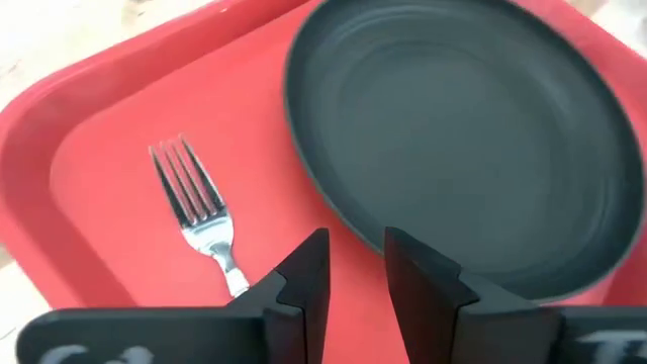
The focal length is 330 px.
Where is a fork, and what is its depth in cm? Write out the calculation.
Location: (193, 197)
Edge pixels: (179, 227), (227, 207)
Size in the image = √((227 − 179)² + (227 − 207)²) = 52 px
Actual size ≈ 2.8 cm
Distance from the camera = focal length × actual size / size in the image = 330 × 2.8 / 52 = 17.8 cm
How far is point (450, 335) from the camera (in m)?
0.062
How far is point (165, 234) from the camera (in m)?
0.181
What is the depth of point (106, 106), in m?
0.203
